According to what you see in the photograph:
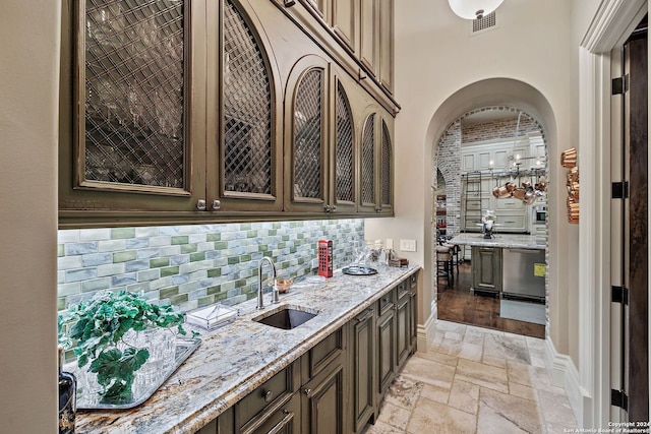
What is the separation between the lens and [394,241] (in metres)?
3.15

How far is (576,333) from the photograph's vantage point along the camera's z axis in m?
2.29

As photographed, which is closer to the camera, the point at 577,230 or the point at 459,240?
the point at 577,230

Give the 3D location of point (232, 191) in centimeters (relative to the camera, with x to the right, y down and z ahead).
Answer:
(-40, -11, 118)

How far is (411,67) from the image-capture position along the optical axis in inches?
121

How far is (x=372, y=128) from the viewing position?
2604 mm

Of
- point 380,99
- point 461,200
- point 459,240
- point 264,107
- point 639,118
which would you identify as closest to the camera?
point 264,107

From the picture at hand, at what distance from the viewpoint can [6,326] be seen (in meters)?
0.43

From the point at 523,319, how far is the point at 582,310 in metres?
2.51

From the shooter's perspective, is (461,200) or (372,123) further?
(461,200)

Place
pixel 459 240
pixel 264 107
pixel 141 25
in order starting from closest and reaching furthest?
pixel 141 25, pixel 264 107, pixel 459 240

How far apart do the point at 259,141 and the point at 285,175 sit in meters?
0.22

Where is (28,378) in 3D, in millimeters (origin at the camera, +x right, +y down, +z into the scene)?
(-495, 270, 456)

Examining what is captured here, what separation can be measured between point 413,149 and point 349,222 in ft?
3.57

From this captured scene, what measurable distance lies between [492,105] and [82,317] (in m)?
3.88

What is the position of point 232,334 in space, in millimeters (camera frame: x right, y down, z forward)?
(-430, 545, 1261)

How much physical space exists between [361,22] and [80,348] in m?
2.77

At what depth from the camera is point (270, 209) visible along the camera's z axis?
53.9 inches

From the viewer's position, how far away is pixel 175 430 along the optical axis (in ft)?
2.32

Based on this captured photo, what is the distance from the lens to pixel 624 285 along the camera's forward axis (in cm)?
172

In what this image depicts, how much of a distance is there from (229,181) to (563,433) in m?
2.82

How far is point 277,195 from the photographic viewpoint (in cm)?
141

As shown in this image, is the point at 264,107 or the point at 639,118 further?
the point at 639,118
